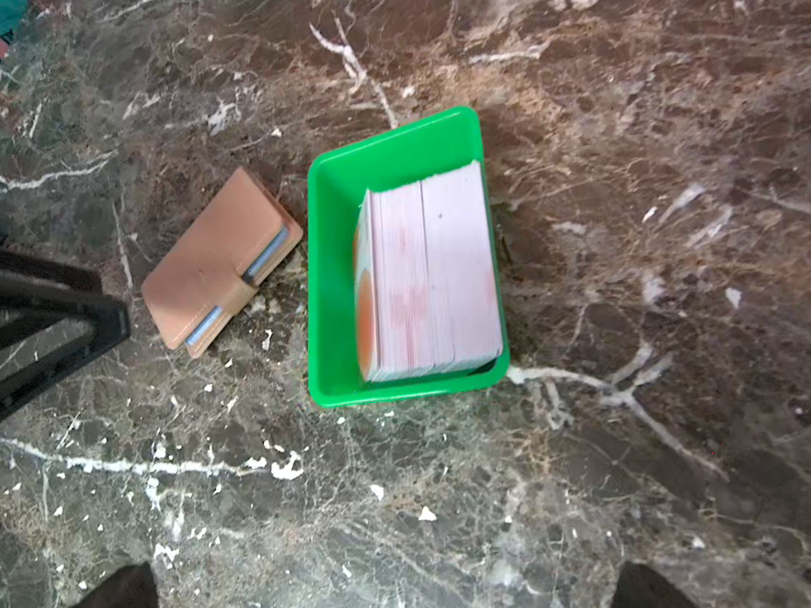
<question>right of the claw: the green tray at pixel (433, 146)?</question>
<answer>yep</answer>
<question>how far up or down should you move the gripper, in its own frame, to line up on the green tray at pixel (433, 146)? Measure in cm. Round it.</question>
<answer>up 6 cm</answer>
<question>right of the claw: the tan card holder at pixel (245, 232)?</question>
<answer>nope</answer>
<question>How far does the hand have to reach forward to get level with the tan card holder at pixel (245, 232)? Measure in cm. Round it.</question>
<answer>22 cm</answer>
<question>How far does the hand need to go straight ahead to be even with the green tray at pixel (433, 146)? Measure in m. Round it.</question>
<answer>0.19 m</answer>
